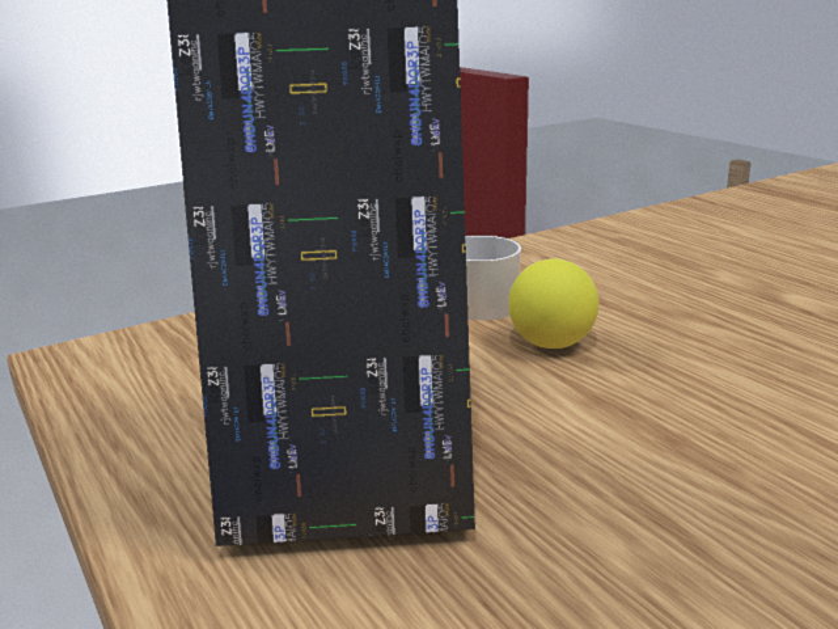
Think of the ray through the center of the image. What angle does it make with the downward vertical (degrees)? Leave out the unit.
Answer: 67
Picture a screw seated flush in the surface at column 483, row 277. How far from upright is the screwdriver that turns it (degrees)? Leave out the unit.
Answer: 90
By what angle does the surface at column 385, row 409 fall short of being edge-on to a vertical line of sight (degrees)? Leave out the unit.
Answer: 13
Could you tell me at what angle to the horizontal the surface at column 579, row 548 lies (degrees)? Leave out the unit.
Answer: 0
